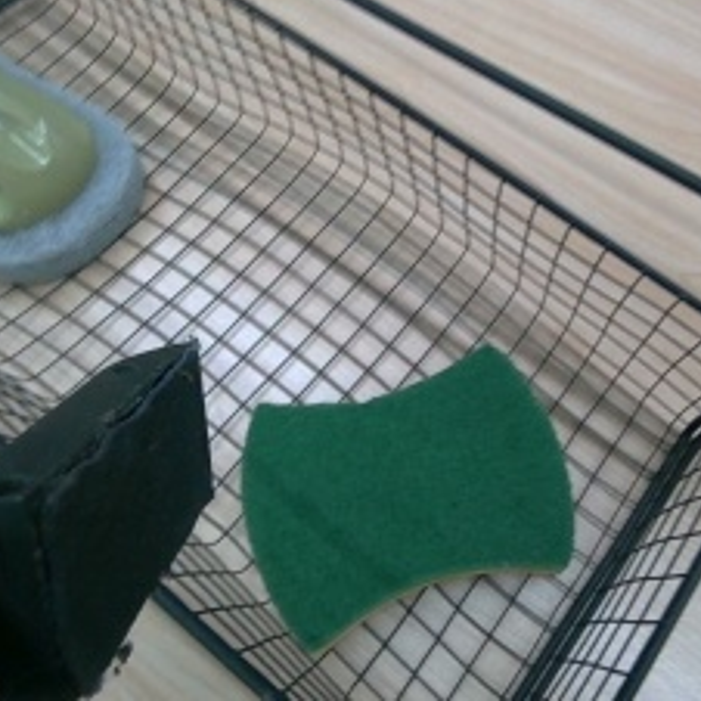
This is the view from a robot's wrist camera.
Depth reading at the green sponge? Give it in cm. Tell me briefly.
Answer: Looks like 21.2 cm.
